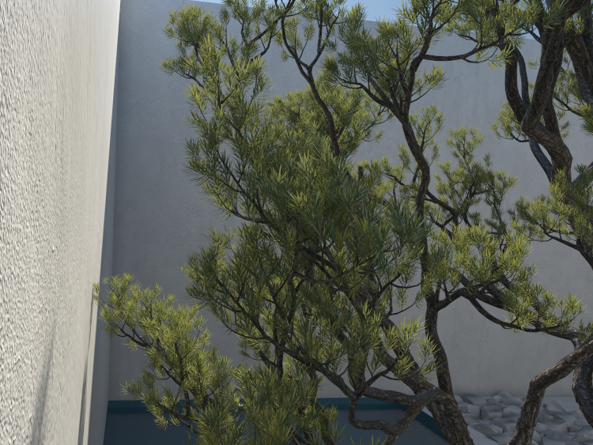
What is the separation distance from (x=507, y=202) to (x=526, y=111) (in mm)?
3537

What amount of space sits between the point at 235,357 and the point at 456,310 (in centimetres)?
173

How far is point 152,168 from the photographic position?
479cm

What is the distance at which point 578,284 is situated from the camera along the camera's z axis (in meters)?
5.56

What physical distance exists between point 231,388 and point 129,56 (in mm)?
4026

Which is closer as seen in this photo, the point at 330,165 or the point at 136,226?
the point at 330,165

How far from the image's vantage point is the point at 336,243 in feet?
2.96

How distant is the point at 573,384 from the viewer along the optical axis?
2364 mm

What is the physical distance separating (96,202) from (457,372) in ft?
12.5

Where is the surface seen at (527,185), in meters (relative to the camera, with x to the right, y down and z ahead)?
(1.79, -0.28, 5.45)

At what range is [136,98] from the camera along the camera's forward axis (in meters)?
4.76

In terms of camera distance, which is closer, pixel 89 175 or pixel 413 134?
pixel 413 134

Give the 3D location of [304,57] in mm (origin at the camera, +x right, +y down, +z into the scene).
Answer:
(52, -1167, 5030)

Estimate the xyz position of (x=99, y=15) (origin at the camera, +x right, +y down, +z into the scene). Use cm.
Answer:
(-57, -60, 205)

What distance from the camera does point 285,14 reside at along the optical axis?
2.02 metres

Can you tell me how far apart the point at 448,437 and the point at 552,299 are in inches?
34.1

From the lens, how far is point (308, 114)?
7.71 ft

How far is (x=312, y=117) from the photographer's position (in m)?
2.36

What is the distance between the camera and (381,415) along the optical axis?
4.85 metres

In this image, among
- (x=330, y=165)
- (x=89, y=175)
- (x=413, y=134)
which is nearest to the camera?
(x=330, y=165)

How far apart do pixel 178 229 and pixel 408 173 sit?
1.74m

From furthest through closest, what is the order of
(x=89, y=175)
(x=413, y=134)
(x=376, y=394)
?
(x=89, y=175), (x=413, y=134), (x=376, y=394)

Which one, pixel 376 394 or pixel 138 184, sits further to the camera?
pixel 138 184
